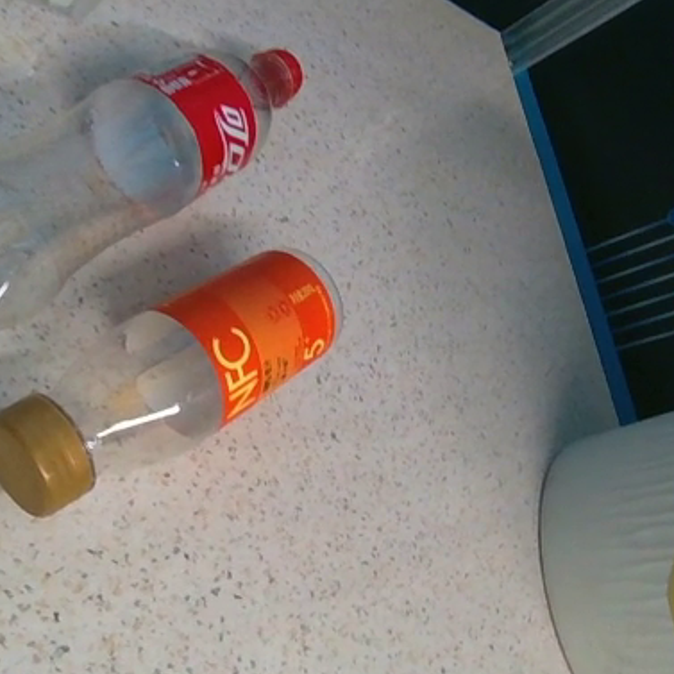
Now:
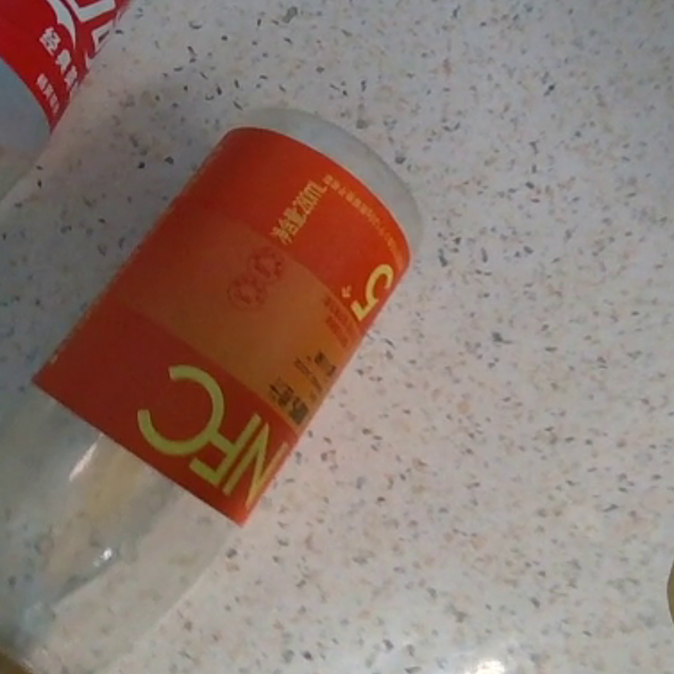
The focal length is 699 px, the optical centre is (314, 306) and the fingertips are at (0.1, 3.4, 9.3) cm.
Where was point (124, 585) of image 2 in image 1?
[148, 434]
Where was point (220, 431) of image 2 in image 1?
[242, 367]
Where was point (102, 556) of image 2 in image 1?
[146, 411]
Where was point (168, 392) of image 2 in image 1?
[229, 337]
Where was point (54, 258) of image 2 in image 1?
[135, 271]
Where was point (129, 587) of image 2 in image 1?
[150, 436]
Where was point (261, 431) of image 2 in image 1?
[253, 380]
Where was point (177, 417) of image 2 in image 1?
[229, 349]
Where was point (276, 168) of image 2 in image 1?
[296, 271]
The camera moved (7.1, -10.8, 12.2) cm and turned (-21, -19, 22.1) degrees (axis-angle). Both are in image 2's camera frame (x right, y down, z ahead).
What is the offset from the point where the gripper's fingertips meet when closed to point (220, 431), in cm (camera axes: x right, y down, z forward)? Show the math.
Match in image 1: (242, 367)
Lens distortion: small
With the camera's turn undone = (242, 367) rotated by (21, 19, -22.1) degrees = (453, 85)
Disparity in y = 85 - 431 = -346 px
Pixels from centre = 85 - 306 = -221 px
Depth = (focal length × move down - pixels from centre × move ahead) / disparity = (699 × (-10.8) - (-221) × 12.2) / (-346) = (-7549.2 - (-2696.2)) / (-346) = -4853 / (-346) = 14.0 cm
Right of the camera = (x - centre x) × depth / focal length = (220 - 314) × 14.0 / 699 = -1.9 cm
Down from the camera = (y - centre y) × depth / focal length = (431 - 306) × 14.0 / 699 = 2.5 cm
Offset = (right, down, depth) - fingertips = (-1.9, 2.5, 14.0) - (0.1, 3.4, 9.3) = (-2.0, -0.9, 4.7) cm
Between the fingers? no
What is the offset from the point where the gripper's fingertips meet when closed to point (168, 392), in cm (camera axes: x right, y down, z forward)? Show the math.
Match in image 1: (229, 337)
Lens distortion: small
With the camera's turn undone = (229, 337) rotated by (21, 19, -22.1) degrees = (429, 61)
Disparity in y = 61 - 392 = -331 px
Pixels from centre = 61 - 306 = -245 px
Depth = (focal length × move down - pixels from centre × move ahead) / disparity = (699 × (-10.8) - (-245) × 12.2) / (-331) = (-7549.2 - (-2989)) / (-331) = -4560.2 / (-331) = 13.8 cm
Right of the camera = (x - centre x) × depth / focal length = (168 - 314) × 13.8 / 699 = -2.9 cm
Down from the camera = (y - centre y) × depth / focal length = (392 - 306) × 13.8 / 699 = 1.7 cm
Offset = (right, down, depth) - fingertips = (-2.9, 1.7, 13.8) - (0.1, 3.4, 9.3) = (-3.0, -1.7, 4.5) cm
Between the fingers? no
